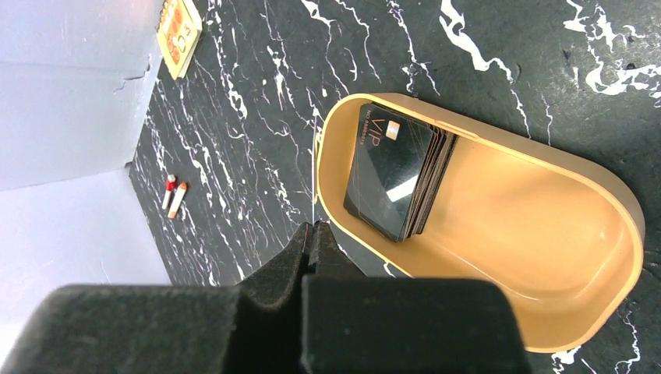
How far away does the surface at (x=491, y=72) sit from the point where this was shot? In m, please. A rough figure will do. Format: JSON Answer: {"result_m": 0.20}
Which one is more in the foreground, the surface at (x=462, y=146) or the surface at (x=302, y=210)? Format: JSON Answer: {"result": "surface at (x=462, y=146)"}
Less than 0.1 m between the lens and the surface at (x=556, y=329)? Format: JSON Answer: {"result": false}
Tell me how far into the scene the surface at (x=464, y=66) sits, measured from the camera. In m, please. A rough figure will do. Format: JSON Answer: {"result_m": 0.21}
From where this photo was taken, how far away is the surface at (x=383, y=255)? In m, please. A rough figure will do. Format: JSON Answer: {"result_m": 0.23}
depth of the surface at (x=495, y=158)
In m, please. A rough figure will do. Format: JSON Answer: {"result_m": 0.20}
